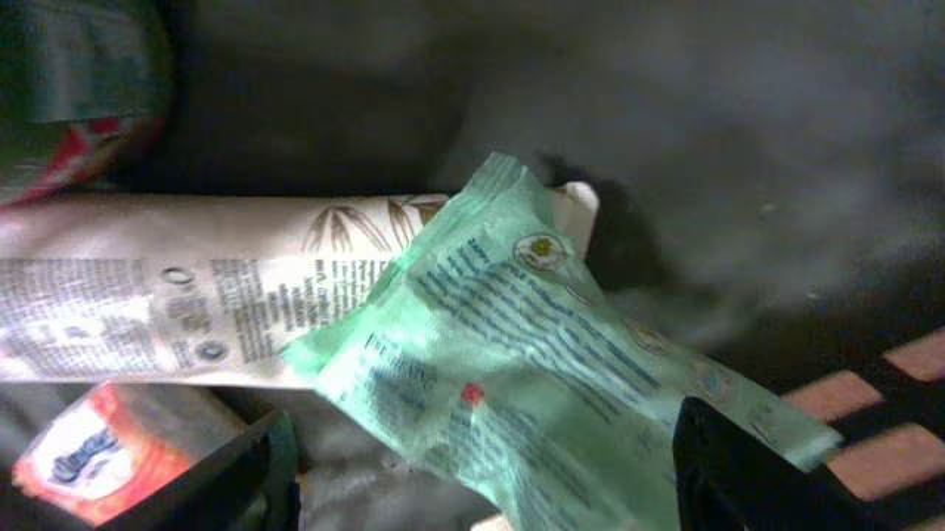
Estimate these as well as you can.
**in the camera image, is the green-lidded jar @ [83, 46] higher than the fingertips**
Yes.

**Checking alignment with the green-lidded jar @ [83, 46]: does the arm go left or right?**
I'd say left.

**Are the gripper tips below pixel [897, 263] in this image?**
Yes.

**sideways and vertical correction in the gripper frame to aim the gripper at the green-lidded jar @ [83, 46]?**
Move the gripper 78 mm left and 70 mm up.

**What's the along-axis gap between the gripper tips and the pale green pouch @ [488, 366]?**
The pale green pouch @ [488, 366]: 19 mm.

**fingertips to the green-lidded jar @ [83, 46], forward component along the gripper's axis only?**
About 35 mm.

